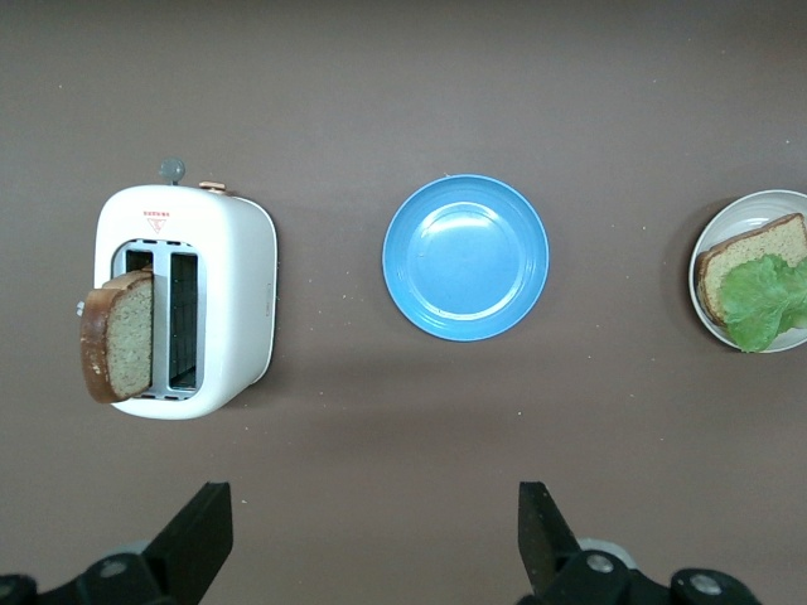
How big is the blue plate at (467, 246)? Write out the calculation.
Real size ≈ 19.8 cm
Edges: (465, 175), (465, 340)
Size in pixels = 340 − 175 = 165 px
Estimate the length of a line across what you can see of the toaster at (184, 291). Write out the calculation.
Real size ≈ 21.7 cm
Edges: (179, 418), (189, 186)
Size in pixels = √((189 − 179)² + (418 − 186)²) = 232 px
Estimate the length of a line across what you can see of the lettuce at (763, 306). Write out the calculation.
Real size ≈ 11.1 cm
Edges: (763, 256), (763, 349)
Size in pixels = 349 − 256 = 93 px
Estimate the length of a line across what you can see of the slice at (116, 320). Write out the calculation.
Real size ≈ 10.4 cm
Edges: (116, 277), (116, 401)
Size in pixels = 401 − 277 = 124 px
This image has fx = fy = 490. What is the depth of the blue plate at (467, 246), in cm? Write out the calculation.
Depth = focal length × real size ÷ size in pixels = 490 × 19.8 ÷ 165 = 58.8 cm
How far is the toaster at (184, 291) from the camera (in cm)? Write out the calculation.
Depth = focal length × real size ÷ size in pixels = 490 × 21.7 ÷ 232 = 45.8 cm
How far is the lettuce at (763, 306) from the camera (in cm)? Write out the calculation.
Depth = focal length × real size ÷ size in pixels = 490 × 11.1 ÷ 93 = 58.5 cm
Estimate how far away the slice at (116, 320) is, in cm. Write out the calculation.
Depth = focal length × real size ÷ size in pixels = 490 × 10.4 ÷ 124 = 41.1 cm
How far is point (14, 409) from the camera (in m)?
0.626
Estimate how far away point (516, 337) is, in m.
0.620
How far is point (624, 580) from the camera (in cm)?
9.9
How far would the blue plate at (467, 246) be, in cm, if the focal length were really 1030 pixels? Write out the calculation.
Depth = focal length × real size ÷ size in pixels = 1030 × 19.8 ÷ 165 = 123.6 cm
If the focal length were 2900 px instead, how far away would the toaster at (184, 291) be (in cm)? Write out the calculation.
Depth = focal length × real size ÷ size in pixels = 2900 × 21.7 ÷ 232 = 271.2 cm
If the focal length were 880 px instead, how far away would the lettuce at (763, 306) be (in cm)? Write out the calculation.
Depth = focal length × real size ÷ size in pixels = 880 × 11.1 ÷ 93 = 105.0 cm
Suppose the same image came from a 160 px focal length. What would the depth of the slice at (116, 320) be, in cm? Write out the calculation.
Depth = focal length × real size ÷ size in pixels = 160 × 10.4 ÷ 124 = 13.4 cm
